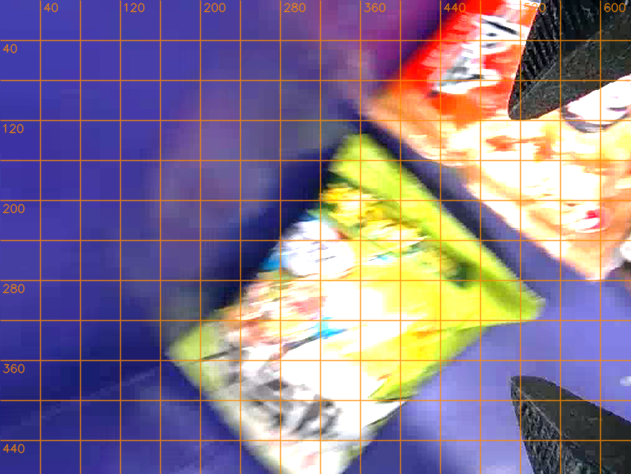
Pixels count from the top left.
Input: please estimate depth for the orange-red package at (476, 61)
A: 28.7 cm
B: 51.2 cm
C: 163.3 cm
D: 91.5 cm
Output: A
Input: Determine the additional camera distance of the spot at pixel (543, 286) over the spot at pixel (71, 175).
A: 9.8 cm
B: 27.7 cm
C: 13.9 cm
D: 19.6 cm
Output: C
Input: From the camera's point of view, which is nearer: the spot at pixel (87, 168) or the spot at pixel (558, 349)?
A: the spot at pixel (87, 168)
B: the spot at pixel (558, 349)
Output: A
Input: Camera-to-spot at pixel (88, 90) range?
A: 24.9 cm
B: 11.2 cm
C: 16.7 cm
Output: C
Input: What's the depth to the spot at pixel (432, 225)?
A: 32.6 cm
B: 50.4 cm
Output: A
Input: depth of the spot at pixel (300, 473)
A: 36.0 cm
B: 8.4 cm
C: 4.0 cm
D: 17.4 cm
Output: A
